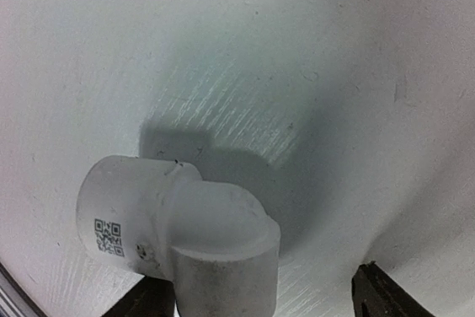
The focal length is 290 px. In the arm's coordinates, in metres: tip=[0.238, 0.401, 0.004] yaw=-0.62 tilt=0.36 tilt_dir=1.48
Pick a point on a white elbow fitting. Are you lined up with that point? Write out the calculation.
White elbow fitting: at (154, 220)
Where the gripper would land: (269, 281)
Offset right in the picture ≈ -0.028 m
Offset up in the picture ≈ 0.032 m
Picture right, in the arm's axes = (cos(yaw), sin(yaw)) = (cos(-0.62), sin(-0.62)) = (0.814, -0.581)
Picture up, in the arm's axes = (-sin(yaw), cos(yaw)) = (0.581, 0.814)
Move = offset right × picture right + offset up × picture up = -0.028 × (0.814, -0.581) + 0.032 × (0.581, 0.814) = (-0.004, 0.042) m
Target = tip + move = (0.238, 0.401) + (-0.004, 0.042) = (0.234, 0.443) m
Distance to move = √((-0.004)² + 0.042²) = 0.042 m
Lined up (within 0.02 m)? 0.042 ≥ 0.02, so no
